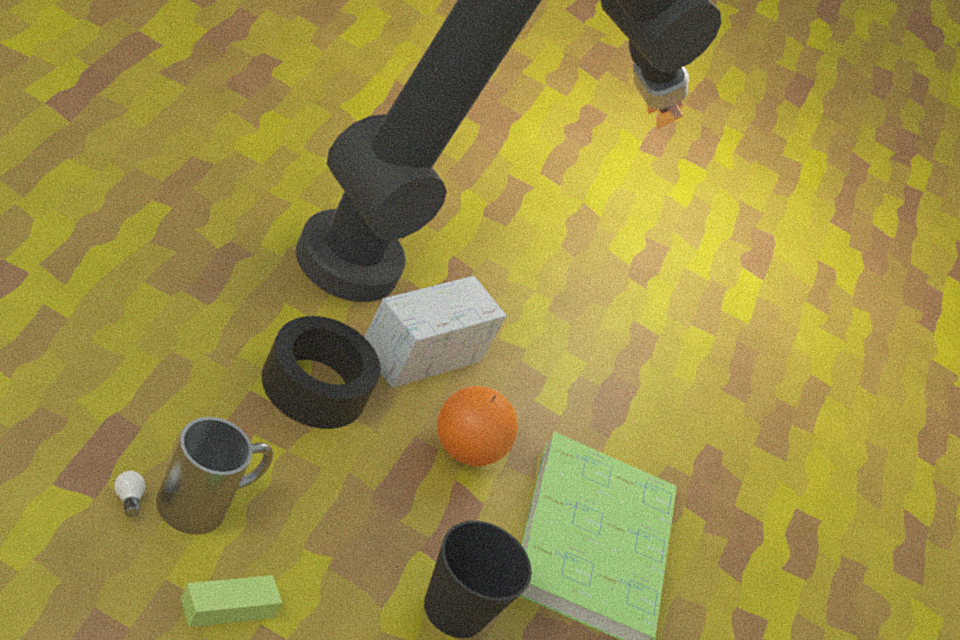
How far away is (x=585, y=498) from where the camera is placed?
1.684 metres

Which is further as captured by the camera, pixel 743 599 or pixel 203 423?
pixel 743 599

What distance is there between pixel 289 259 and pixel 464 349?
0.226 meters

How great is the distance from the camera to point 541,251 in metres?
1.994

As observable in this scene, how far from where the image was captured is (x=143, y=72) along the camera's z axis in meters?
1.938

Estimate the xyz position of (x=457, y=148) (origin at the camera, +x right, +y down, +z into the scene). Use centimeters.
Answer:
(-2.9, -22.3, 207.9)

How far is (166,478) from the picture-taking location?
1.468m

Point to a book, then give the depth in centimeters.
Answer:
[598, 540], 164.8 centimeters

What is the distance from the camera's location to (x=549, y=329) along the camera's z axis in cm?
189.3

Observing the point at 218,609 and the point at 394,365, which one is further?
the point at 394,365

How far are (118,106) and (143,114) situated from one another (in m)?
0.030

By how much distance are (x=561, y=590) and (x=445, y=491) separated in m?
0.161

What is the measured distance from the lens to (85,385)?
1560 mm

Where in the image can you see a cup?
(480, 570)

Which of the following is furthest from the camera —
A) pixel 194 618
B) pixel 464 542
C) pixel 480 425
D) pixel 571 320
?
pixel 571 320

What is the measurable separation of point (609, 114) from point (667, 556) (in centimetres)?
79.5

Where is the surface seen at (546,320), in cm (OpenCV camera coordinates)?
(7.9, 0.1, 190.3)

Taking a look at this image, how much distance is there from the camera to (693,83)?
2.437 metres

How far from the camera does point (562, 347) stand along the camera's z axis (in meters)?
1.879
